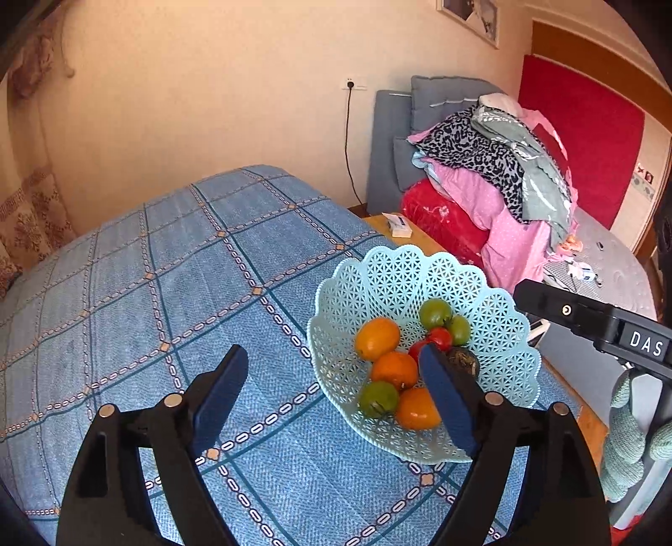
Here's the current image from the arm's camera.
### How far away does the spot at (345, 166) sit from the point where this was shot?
4.8 feet

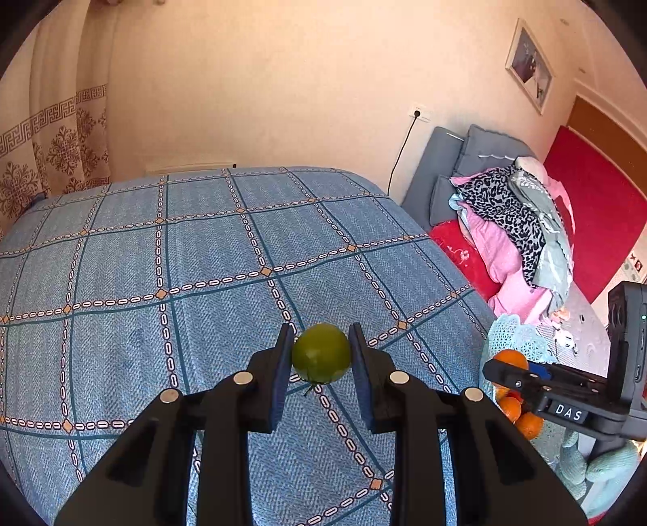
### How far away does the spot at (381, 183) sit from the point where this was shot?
4.7 feet

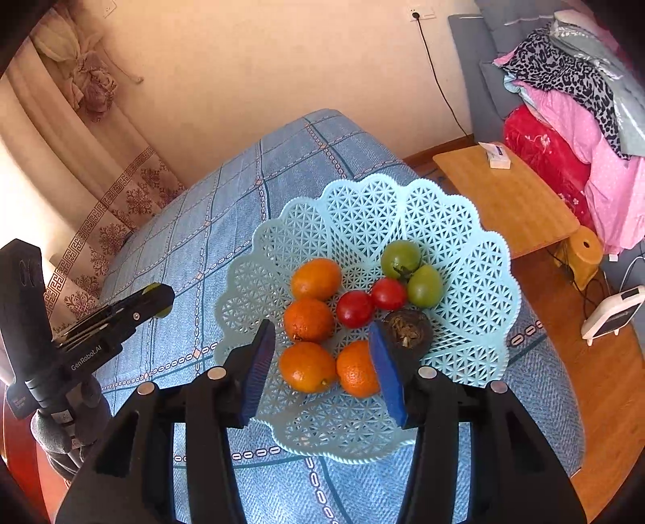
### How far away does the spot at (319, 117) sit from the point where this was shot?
1.6 feet

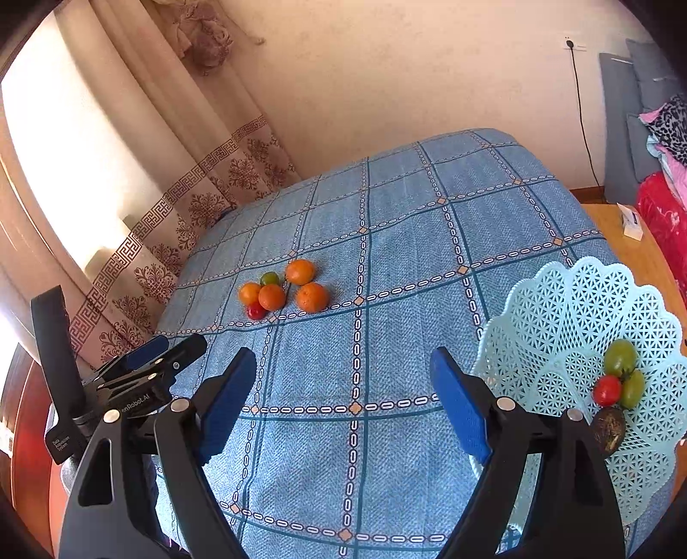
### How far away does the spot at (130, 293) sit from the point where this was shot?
1.7 feet

